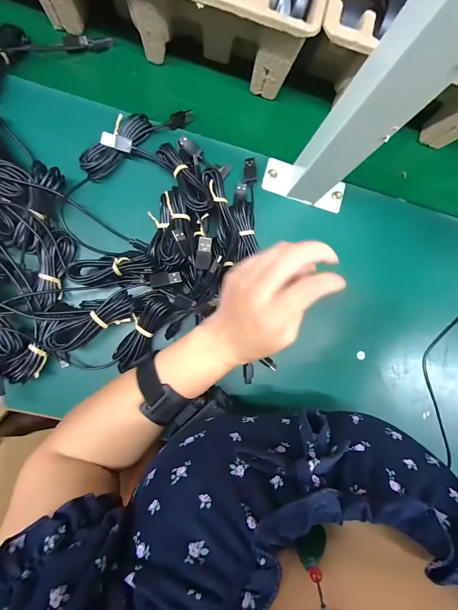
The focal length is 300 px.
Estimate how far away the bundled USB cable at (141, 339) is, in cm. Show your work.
Edge pixels: (166, 298), (119, 372)
True size ≈ 9.3 cm
Apparent size = √((166 - 119)² + (372 - 298)²) = 88 px
Distance from the camera = focal length × true size / apparent size = 300 × 9.3 / 88 = 31.7 cm
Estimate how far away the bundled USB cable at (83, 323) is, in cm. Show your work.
Edge pixels: (42, 343), (134, 305)
True size ≈ 9.8 cm
Apparent size = √((134 - 42)² + (343 - 305)²) = 100 px
Distance from the camera = focal length × true size / apparent size = 300 × 9.8 / 100 = 29.4 cm
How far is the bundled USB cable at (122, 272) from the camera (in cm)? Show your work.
Edge pixels: (66, 271), (178, 270)
True size ≈ 11.4 cm
Apparent size = √((178 - 66)² + (271 - 270)²) = 112 px
Distance from the camera = focal length × true size / apparent size = 300 × 11.4 / 112 = 30.5 cm
